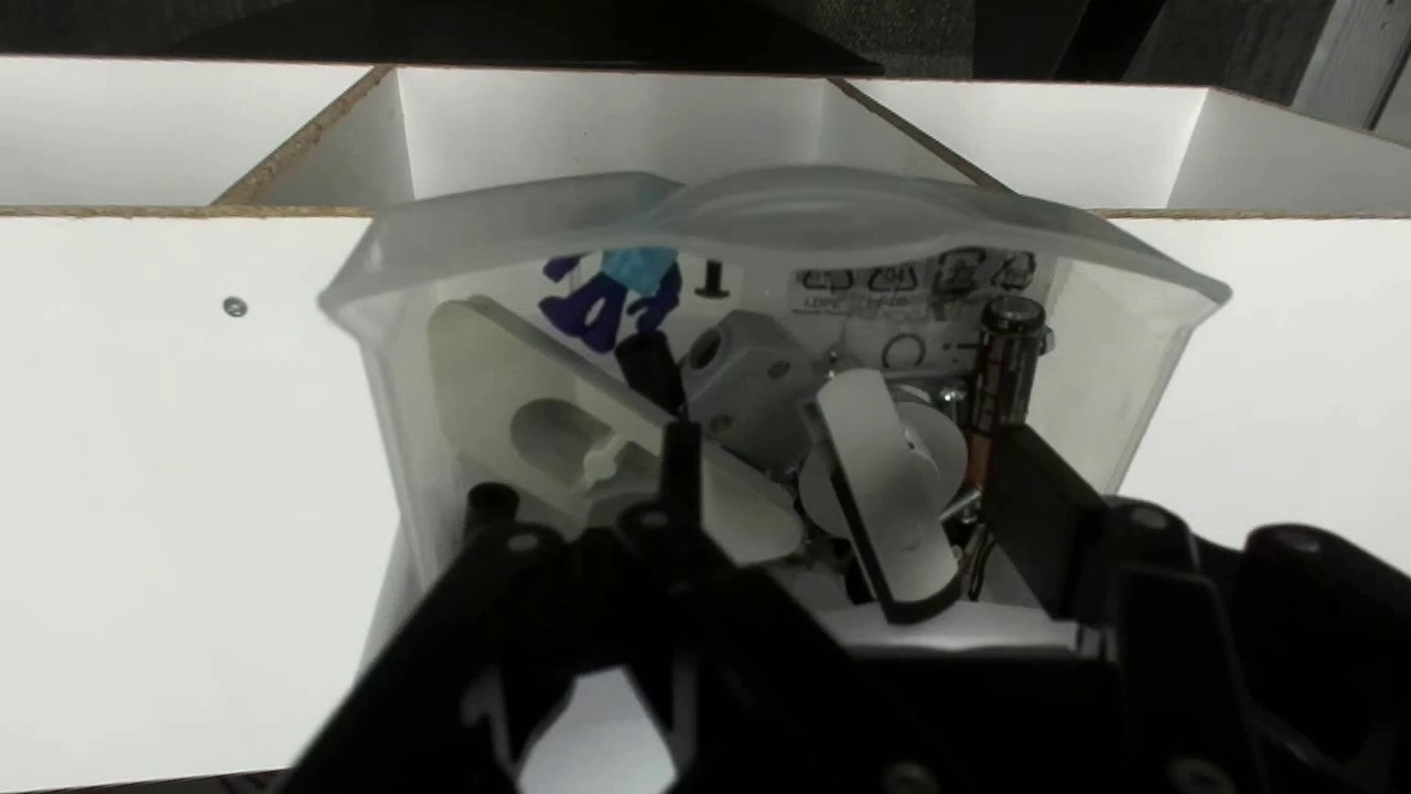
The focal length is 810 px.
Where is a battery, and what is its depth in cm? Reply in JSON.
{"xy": [1011, 318], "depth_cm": 18.2}
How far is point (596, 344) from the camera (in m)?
0.176
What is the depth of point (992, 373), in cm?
18.9
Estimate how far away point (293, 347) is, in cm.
29.8
